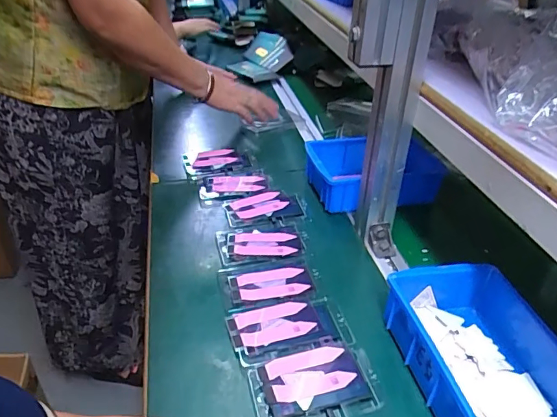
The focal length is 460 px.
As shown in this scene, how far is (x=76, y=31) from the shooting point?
2.450 feet

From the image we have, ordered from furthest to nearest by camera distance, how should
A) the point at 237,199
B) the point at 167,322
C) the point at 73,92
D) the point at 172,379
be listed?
the point at 73,92 → the point at 237,199 → the point at 167,322 → the point at 172,379

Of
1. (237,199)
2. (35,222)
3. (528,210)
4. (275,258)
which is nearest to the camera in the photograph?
(528,210)

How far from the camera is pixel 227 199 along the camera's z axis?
71.8 centimetres

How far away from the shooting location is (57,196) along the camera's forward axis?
88.5cm

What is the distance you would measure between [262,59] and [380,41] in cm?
80.2

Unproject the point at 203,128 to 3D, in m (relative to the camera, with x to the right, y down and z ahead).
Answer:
(-0.161, -0.172, 0.978)

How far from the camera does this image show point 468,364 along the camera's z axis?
1.547ft

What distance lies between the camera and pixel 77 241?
97.1 centimetres

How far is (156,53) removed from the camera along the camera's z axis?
0.768 metres

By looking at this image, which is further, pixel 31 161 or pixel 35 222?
pixel 35 222

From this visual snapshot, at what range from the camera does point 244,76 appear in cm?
121.9

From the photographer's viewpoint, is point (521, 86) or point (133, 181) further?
point (133, 181)

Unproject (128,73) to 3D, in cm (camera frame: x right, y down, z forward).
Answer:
(-27.5, -24.7, 82.9)

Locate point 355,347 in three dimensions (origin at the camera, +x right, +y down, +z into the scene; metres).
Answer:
(0.083, 0.149, 0.492)

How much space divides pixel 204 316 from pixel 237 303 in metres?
0.042

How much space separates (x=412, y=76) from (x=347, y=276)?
0.864ft

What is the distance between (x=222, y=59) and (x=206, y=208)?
34.38 inches

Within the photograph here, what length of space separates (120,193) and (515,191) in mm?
826

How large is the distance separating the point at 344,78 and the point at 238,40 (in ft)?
1.451

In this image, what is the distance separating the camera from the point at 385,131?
22.21 inches

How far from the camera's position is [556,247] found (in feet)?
1.184

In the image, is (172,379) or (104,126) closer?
(172,379)
